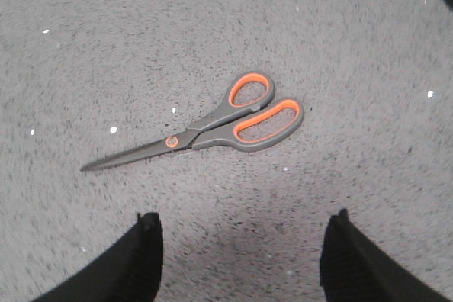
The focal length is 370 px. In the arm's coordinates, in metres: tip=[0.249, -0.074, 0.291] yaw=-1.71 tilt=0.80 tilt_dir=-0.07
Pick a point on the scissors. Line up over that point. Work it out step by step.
Scissors: pixel (219, 129)
Where the gripper would land: (252, 281)
Gap right in the picture ≈ -0.030 m
Gap up in the picture ≈ 0.123 m
Picture right, in the arm's axes = (cos(yaw), sin(yaw)) = (cos(-1.71), sin(-1.71)) = (-0.139, -0.990)
Picture up, in the arm's axes = (-sin(yaw), cos(yaw)) = (0.990, -0.139)
Move = gap right × picture right + gap up × picture up = -0.030 × (-0.139, -0.990) + 0.123 × (0.990, -0.139) = (0.126, 0.013) m
Goal = tip + move = (0.249, -0.074) + (0.126, 0.013) = (0.375, -0.061) m
Length of the move = √(0.126² + 0.013²) = 0.127 m
Lined up to begin with (within 0.02 m)? 0.127 ≥ 0.02, so no
